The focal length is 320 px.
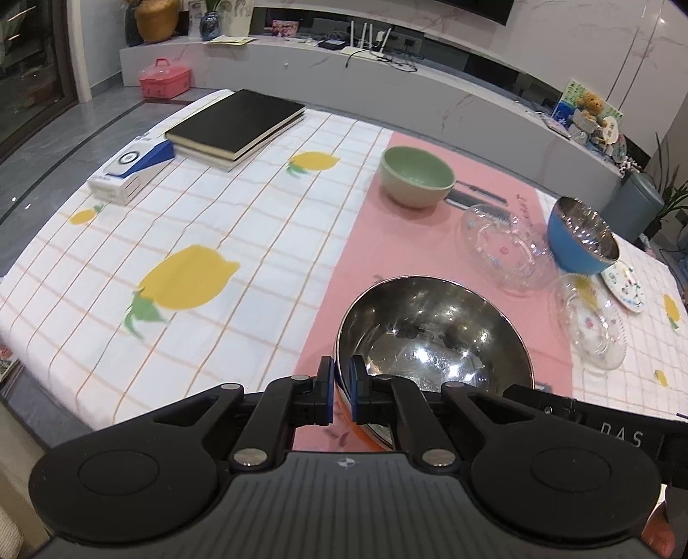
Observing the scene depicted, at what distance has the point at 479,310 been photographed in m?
0.199

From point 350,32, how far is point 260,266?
61.91 inches

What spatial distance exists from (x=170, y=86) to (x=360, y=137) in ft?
5.040

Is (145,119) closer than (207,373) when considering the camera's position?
No

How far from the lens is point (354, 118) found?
4.566 ft

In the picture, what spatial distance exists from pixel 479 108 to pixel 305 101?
2.785 feet

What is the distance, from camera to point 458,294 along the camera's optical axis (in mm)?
202

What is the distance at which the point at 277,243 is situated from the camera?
1.066ft

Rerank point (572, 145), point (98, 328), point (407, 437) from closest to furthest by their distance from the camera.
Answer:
1. point (407, 437)
2. point (98, 328)
3. point (572, 145)

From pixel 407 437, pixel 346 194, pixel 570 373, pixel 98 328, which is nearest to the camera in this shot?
pixel 407 437

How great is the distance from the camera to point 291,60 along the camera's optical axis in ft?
4.136

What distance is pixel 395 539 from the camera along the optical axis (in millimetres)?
38

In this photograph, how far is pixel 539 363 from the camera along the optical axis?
28.9cm

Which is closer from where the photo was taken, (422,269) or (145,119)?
(422,269)

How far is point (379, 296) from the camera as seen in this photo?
0.193 meters

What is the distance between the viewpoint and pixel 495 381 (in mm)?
183

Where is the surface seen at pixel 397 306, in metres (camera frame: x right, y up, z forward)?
(0.033, -0.012, 0.202)

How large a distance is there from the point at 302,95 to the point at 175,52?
2.843 feet

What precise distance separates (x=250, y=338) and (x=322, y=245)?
0.126m

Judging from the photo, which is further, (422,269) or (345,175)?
(345,175)

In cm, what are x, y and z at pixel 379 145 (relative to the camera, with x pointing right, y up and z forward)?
(5.5, 23.1, 48.2)

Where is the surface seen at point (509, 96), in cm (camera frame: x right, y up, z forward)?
(87.6, 101.8, 131.8)

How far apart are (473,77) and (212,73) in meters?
1.406
